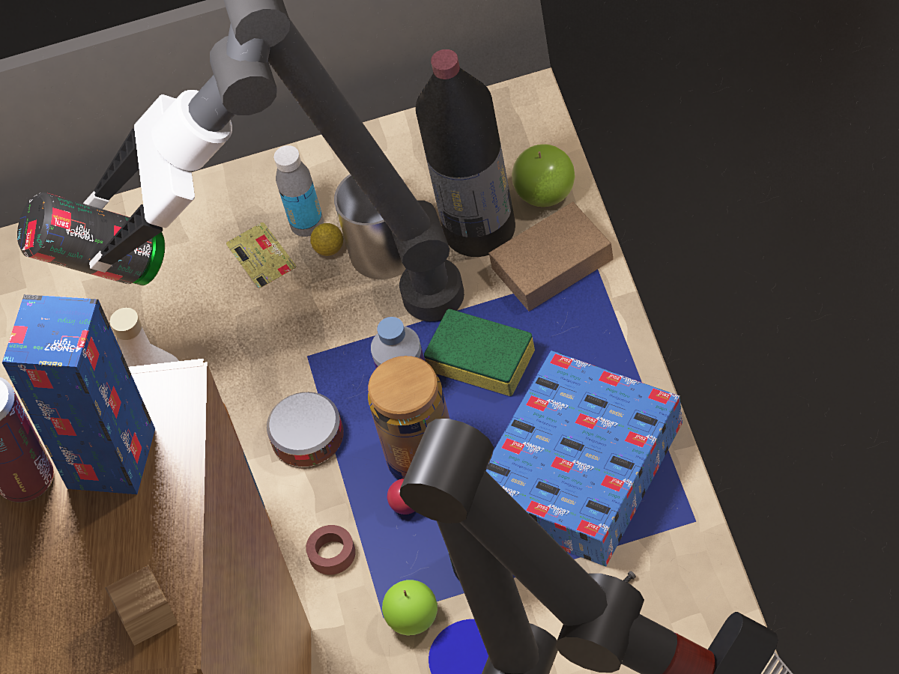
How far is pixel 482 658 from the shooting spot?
2604 mm

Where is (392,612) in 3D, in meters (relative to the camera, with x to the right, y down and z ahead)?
(-0.061, 0.296, 2.601)

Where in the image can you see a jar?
[83,239]

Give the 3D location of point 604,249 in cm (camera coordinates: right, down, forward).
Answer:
(18.2, -10.3, 285.6)

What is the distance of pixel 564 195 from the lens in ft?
9.54

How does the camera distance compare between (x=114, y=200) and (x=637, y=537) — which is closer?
(x=637, y=537)

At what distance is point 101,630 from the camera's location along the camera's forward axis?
208.3 cm

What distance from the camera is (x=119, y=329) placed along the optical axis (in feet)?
8.35

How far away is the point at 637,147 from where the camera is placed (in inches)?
159.89

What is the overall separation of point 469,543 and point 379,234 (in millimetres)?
729

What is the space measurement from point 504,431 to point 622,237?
1.31 metres

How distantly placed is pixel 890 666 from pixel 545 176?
1.02 m

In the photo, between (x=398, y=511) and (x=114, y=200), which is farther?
(x=114, y=200)

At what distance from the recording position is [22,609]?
82.89 inches

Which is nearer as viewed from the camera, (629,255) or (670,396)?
(670,396)

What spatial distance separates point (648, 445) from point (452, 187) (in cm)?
39.0

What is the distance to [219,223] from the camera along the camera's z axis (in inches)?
117.90

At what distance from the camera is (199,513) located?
213.7cm
